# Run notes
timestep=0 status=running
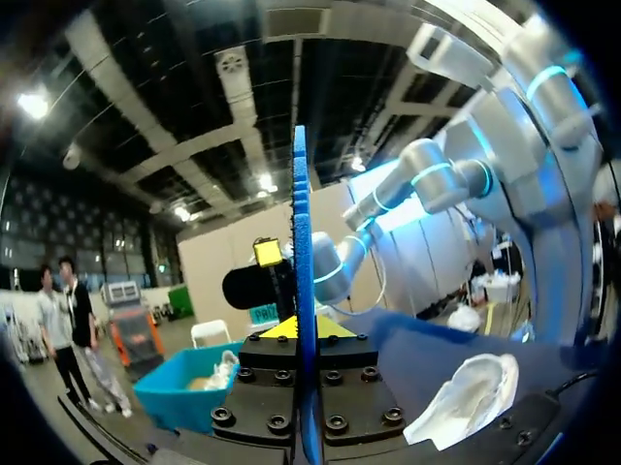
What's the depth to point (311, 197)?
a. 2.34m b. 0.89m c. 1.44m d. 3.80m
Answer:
a. 2.34m
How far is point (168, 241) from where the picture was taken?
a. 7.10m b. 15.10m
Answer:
a. 7.10m
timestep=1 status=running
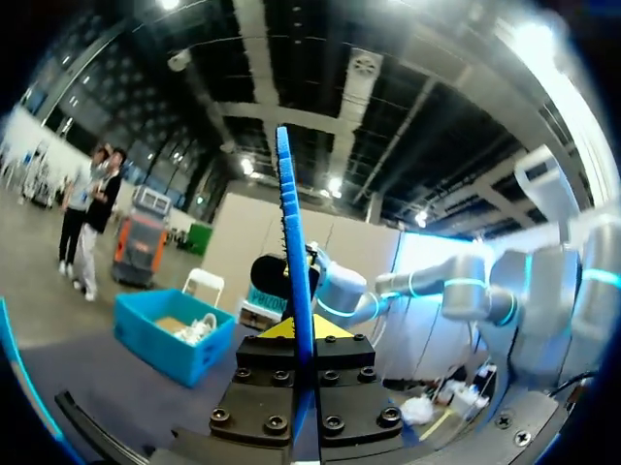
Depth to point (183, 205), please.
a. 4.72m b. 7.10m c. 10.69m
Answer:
b. 7.10m
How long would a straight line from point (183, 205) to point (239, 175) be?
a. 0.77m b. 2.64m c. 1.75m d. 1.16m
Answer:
b. 2.64m
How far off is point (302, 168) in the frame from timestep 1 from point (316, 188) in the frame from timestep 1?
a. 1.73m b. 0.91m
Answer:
b. 0.91m
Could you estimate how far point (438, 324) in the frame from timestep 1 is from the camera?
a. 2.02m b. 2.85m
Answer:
a. 2.02m
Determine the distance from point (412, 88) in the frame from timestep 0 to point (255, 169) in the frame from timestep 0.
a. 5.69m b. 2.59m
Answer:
a. 5.69m
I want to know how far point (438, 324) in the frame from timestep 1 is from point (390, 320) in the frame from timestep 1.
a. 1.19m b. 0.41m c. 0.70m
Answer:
c. 0.70m
